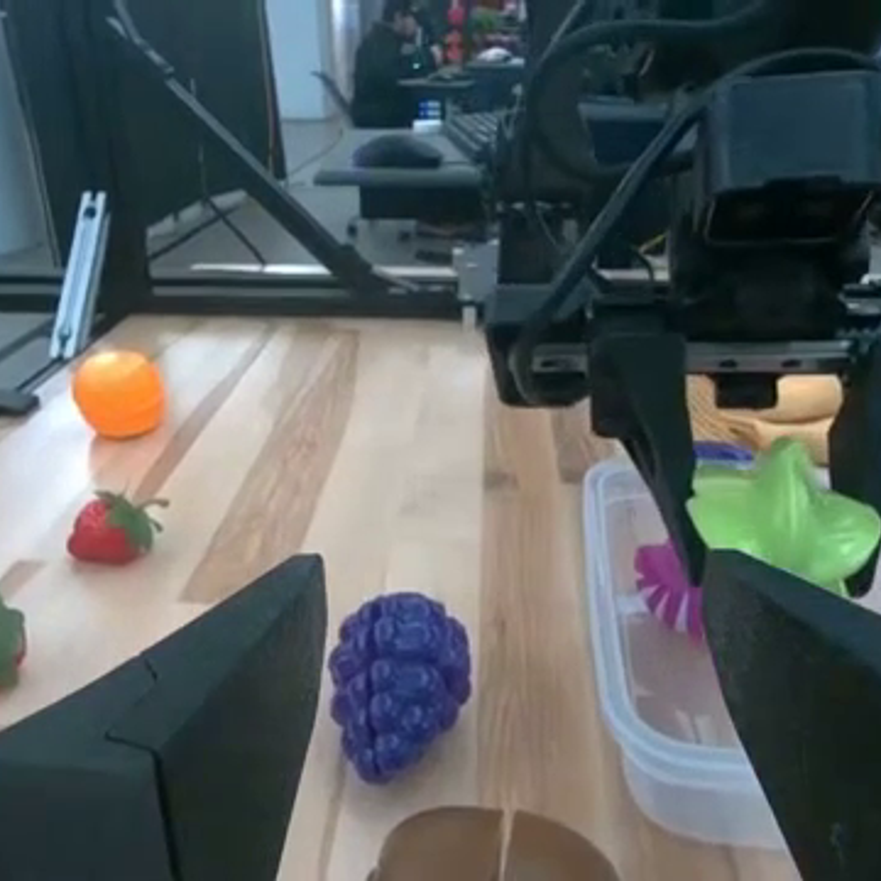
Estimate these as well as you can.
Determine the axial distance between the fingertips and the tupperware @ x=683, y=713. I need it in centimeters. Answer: 14.4 cm
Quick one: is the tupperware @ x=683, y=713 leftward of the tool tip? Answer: no
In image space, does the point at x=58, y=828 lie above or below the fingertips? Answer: below
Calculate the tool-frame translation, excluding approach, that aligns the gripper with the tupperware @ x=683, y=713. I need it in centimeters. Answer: right by 7.9 cm; down by 13.9 cm
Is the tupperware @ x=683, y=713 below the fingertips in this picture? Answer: yes
